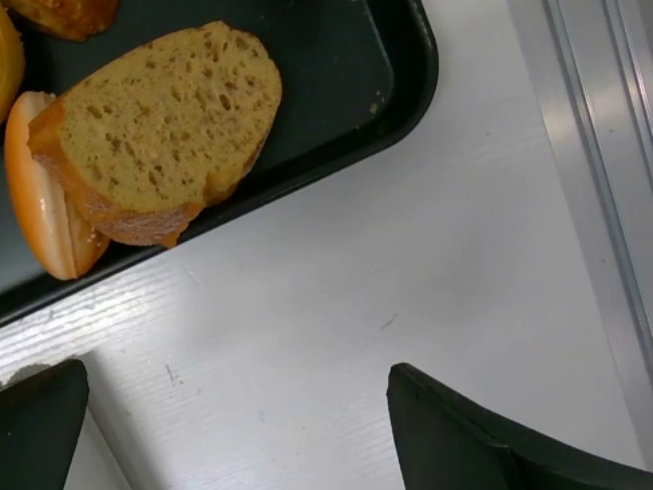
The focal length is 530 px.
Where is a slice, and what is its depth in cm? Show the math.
Location: (166, 123)
Endpoints: (76, 203), (267, 51)
Size in the image = sqrt((267 - 76)^2 + (203 - 51)^2) = 244 px
Real size ≈ 11.0 cm
Depth = focal length * real size / size in the image = 530 * 11.0 / 244 = 23.9 cm
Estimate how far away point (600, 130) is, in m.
0.276
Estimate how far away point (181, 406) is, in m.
0.292
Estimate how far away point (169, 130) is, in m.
0.223
